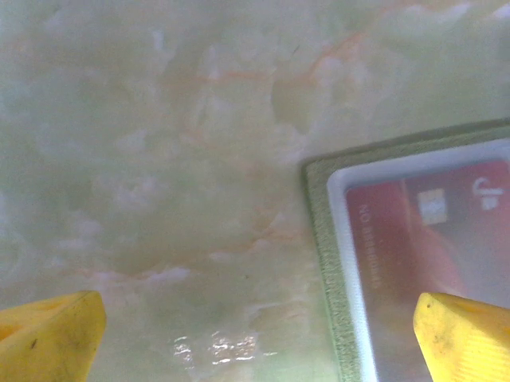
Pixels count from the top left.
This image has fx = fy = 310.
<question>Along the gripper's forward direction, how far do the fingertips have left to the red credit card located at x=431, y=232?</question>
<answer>0.020 meters ahead.</answer>
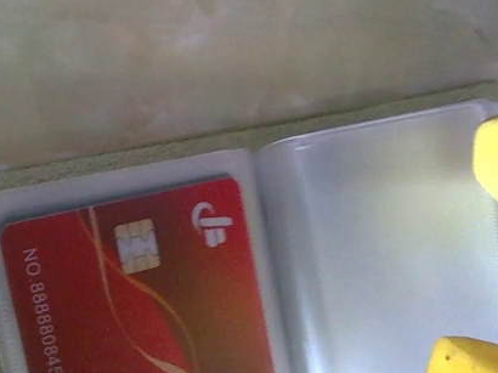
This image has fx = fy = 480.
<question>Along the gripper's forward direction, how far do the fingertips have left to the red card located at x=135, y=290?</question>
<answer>0.011 meters ahead.</answer>
